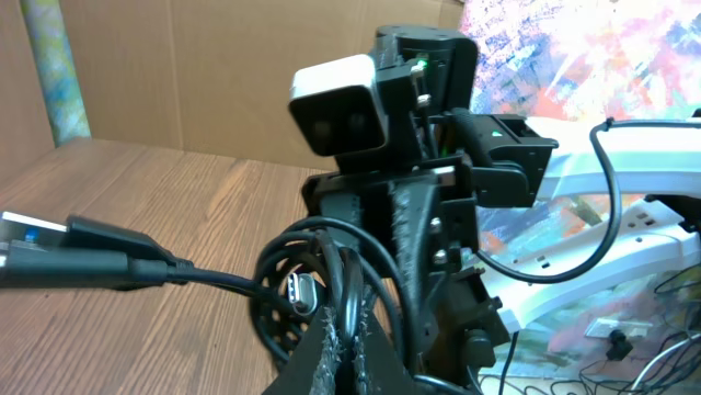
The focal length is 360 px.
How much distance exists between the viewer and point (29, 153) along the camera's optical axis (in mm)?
709

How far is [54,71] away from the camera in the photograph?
751mm

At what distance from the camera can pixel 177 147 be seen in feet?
2.845

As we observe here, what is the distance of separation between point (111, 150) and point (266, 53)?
428 millimetres

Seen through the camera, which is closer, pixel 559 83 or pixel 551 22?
pixel 551 22

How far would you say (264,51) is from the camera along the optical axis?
75.0 cm

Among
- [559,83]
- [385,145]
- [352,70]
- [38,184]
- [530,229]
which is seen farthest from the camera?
[530,229]

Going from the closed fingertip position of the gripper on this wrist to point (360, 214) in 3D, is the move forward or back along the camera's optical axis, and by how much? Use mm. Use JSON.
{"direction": "forward", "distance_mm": 97}

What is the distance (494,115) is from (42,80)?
90.4 centimetres

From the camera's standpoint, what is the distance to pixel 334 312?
8.6 centimetres

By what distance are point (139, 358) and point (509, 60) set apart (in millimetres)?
884

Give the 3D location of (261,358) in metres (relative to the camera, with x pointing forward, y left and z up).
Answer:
(0.461, 0.118, -0.208)

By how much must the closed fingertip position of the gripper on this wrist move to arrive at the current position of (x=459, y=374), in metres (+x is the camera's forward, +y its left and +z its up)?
(0.307, -0.123, -0.167)

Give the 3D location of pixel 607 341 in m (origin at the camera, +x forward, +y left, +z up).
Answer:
(1.380, -1.002, -0.563)

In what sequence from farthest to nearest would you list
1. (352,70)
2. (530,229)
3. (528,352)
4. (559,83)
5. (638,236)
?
(528,352), (530,229), (559,83), (638,236), (352,70)

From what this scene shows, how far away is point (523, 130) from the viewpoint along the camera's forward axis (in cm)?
28.0

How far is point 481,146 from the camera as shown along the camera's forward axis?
0.260 metres

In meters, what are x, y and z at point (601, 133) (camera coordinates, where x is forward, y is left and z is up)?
(0.282, -0.200, 0.052)

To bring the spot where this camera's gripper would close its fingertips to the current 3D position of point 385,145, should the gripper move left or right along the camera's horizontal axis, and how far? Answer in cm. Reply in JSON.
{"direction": "right", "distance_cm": 1.9}

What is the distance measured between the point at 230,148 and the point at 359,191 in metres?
0.749

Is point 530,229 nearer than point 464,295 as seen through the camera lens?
No

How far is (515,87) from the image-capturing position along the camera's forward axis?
83.8 cm

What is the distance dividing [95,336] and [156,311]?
0.071m

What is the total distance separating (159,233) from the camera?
2.028 ft

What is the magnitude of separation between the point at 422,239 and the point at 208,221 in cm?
59.0

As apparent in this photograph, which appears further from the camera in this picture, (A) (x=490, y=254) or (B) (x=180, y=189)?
(A) (x=490, y=254)

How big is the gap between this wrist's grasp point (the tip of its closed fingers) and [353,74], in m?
0.112
